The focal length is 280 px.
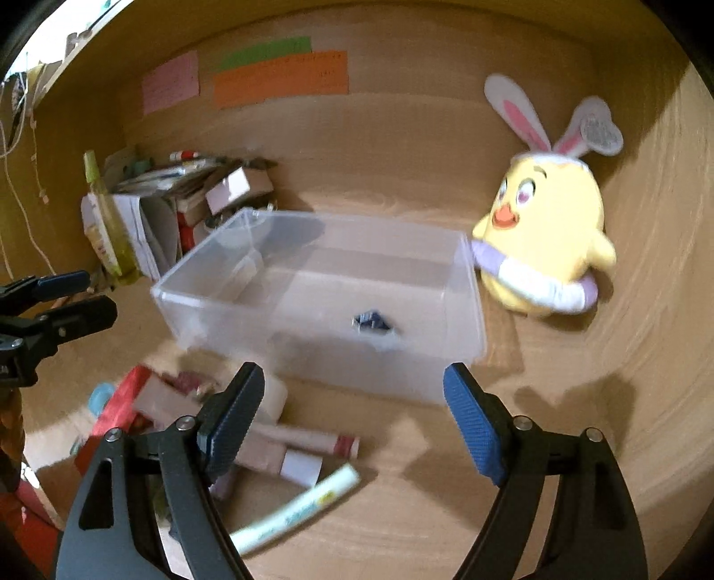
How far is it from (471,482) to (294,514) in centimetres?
12.0

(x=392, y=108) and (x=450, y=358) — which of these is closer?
(x=450, y=358)

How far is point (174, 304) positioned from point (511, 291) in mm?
288

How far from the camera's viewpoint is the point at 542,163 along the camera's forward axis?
198mm

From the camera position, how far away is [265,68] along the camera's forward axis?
0.883 ft

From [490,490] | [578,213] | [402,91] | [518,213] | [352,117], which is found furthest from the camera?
[352,117]

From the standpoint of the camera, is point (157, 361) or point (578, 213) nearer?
point (578, 213)

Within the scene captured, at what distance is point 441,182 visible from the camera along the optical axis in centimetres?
33.3

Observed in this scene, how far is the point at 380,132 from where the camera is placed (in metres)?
0.309

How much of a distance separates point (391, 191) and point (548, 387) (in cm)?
30.8

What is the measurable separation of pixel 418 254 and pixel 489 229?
8.5cm

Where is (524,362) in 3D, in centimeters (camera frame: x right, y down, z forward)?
(16.8, 6.5, 22.5)

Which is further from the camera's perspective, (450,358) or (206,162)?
(206,162)

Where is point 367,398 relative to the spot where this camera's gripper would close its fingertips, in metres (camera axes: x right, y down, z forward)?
(0.011, 0.044, 0.080)

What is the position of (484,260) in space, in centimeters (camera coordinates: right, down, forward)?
(12.4, -3.4, 23.4)

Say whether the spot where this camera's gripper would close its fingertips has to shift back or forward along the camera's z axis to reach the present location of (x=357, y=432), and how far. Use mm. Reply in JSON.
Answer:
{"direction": "forward", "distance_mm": 57}

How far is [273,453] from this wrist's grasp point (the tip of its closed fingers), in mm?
83

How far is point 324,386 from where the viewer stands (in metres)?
0.217

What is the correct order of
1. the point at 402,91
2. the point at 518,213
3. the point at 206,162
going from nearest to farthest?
1. the point at 518,213
2. the point at 402,91
3. the point at 206,162

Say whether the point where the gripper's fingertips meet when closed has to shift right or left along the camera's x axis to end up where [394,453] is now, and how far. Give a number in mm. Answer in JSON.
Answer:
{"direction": "right", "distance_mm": 29}

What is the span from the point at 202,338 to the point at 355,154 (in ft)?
0.956

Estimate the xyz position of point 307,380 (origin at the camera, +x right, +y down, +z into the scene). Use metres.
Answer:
(-0.037, 0.070, 0.222)

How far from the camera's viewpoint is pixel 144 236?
0.916 feet

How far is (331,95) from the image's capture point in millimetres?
288

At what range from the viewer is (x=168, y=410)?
0.496 feet

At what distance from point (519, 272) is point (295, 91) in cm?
34.6

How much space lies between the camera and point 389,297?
301 millimetres
